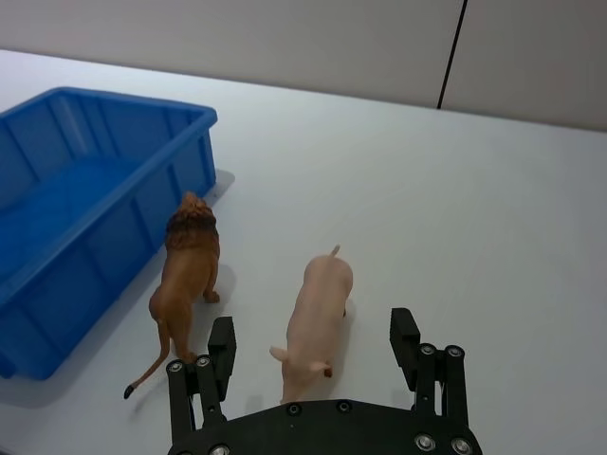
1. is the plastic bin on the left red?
no, it's blue
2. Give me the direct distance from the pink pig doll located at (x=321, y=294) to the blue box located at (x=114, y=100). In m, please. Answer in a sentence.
The direct distance between the pink pig doll located at (x=321, y=294) and the blue box located at (x=114, y=100) works out to 0.279 meters.
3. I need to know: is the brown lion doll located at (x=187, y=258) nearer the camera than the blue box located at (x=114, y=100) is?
yes
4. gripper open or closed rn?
open
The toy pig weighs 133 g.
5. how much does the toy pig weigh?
The toy pig weighs 133 g.
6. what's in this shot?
A black gripper is over a white surface with a toy pig, a toy lion and a blue plastic bin.
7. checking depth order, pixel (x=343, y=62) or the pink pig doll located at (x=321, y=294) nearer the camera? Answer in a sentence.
Of pixel (x=343, y=62) and the pink pig doll located at (x=321, y=294), the camera is closer to the pink pig doll located at (x=321, y=294).
